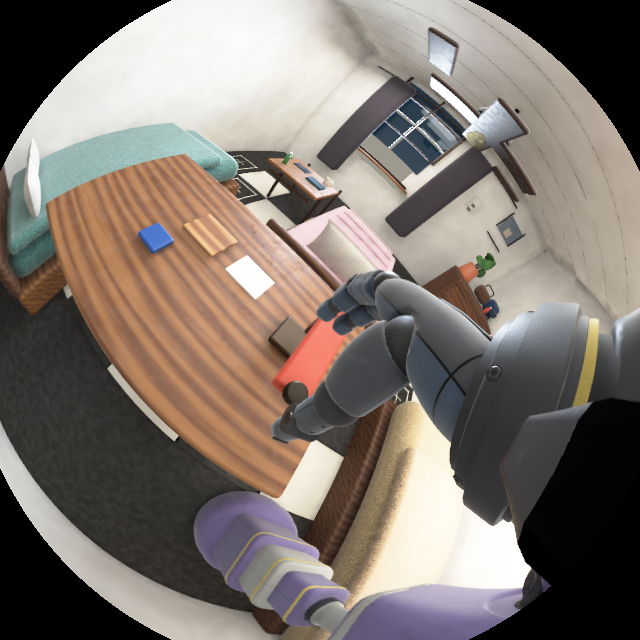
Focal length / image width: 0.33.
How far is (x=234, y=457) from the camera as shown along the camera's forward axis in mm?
369

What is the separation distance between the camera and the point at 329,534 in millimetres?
792

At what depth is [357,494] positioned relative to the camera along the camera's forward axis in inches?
39.40

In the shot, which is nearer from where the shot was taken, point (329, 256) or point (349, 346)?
point (349, 346)

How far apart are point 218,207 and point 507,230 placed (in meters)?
4.099

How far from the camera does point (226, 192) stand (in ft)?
2.303

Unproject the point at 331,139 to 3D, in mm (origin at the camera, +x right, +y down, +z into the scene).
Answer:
(194, -3042, 2673)

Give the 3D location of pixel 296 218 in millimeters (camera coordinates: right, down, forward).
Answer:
(-276, -1191, 2291)

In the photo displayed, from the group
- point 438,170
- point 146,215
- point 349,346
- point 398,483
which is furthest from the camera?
point 438,170

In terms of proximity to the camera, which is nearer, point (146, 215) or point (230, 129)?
point (146, 215)

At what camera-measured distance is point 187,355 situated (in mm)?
409

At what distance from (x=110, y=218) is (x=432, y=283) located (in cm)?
338.3

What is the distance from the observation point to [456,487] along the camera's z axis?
1.077 metres

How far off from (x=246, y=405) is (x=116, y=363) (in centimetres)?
31.7

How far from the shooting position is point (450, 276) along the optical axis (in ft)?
8.255

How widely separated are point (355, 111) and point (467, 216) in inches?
100.23

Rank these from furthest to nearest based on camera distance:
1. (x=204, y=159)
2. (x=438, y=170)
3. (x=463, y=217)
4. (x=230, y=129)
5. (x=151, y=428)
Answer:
(x=463, y=217) > (x=438, y=170) > (x=230, y=129) > (x=204, y=159) > (x=151, y=428)

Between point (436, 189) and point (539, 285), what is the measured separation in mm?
2242

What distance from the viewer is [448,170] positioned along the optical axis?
226.0cm

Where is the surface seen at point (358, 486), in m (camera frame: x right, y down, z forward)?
(0.242, 1.047, 1.036)

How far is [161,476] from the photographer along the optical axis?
66.0cm

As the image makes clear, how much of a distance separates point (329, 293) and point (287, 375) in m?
0.535

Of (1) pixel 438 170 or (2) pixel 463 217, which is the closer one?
(1) pixel 438 170
